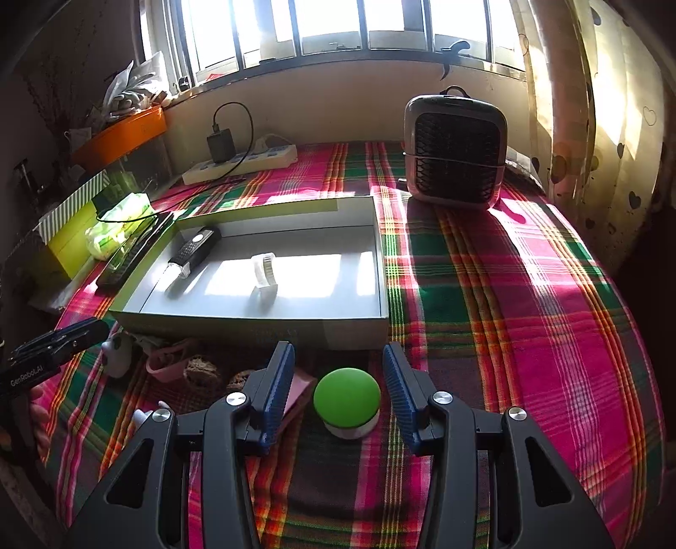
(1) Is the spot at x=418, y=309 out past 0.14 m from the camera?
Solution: Yes.
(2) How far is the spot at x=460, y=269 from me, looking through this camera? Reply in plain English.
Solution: Measured from the camera, the spot at x=460, y=269 is 21 cm away.
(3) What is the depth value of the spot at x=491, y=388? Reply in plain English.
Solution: The camera sees the spot at x=491, y=388 at a depth of 14 cm.
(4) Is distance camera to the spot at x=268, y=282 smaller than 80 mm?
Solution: No.
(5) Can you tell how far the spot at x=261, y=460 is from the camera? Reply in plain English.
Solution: From the lens, the spot at x=261, y=460 is about 12 cm away.
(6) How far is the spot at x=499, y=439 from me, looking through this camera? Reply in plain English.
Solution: Seen from the camera, the spot at x=499, y=439 lies at a depth of 6 cm.
